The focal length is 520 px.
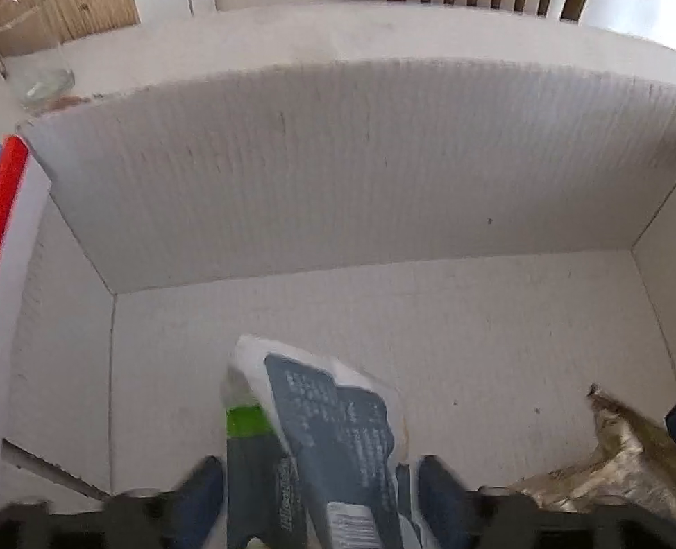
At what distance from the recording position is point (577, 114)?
0.18 metres

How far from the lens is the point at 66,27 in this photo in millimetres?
377

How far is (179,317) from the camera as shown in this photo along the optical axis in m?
0.23

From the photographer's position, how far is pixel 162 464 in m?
0.19

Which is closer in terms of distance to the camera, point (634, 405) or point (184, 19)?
point (634, 405)

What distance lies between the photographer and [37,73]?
0.30 meters

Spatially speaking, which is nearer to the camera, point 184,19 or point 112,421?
point 112,421

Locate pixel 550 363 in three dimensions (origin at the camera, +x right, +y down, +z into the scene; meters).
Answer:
(0.096, 0.038, 0.219)

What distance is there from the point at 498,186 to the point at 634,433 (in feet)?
0.36

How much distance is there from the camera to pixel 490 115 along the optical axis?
17.8 cm

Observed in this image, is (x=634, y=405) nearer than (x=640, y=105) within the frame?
No

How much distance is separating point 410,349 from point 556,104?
119 mm

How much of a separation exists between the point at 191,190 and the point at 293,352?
0.08 m

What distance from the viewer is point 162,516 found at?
8.6 centimetres

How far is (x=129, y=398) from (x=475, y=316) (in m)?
0.16

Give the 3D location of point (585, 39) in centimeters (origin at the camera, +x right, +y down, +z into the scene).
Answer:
(21.2, -21.0, 38.1)

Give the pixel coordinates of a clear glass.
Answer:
(26, 55)

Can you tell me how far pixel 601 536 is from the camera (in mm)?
73
